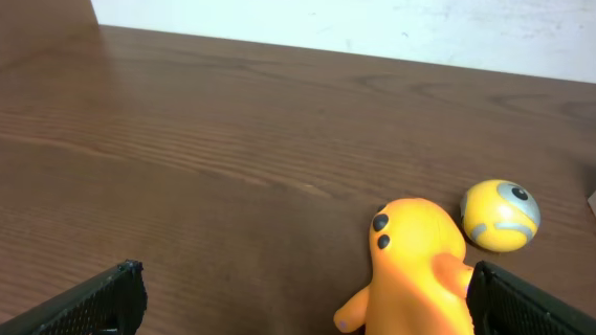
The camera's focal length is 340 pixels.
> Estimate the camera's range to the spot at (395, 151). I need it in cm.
Depth: 38.4 centimetres.
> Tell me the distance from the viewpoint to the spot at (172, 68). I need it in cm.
Its depth is about 52.9 centimetres.
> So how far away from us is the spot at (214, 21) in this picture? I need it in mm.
Around 613 millimetres.
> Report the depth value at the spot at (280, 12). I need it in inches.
Its depth is about 22.6 inches.
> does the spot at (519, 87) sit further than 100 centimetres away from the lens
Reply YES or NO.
NO.
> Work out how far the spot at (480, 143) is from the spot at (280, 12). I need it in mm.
Approximately 385 millimetres.
